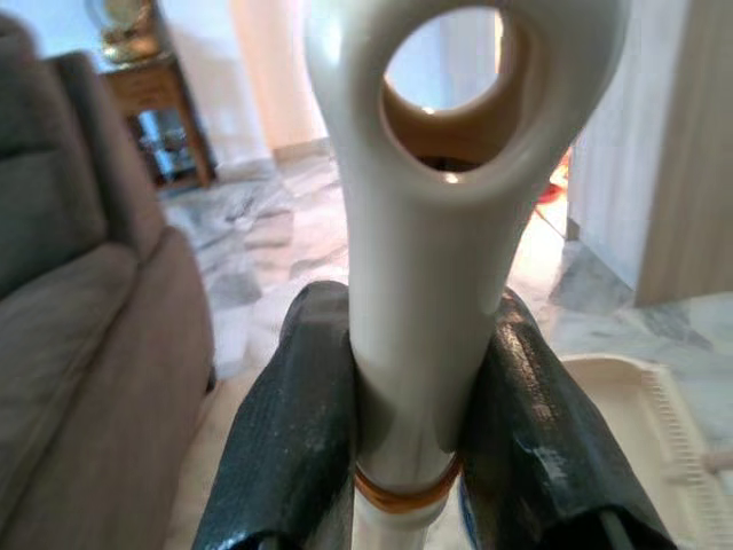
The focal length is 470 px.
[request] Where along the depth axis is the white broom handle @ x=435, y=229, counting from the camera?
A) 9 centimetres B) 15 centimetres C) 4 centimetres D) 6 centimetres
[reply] D
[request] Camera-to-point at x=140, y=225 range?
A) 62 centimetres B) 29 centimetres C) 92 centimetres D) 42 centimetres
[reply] C
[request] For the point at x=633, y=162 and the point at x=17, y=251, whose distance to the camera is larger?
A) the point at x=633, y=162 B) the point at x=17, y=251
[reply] A
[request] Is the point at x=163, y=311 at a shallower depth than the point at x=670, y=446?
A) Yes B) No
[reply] B
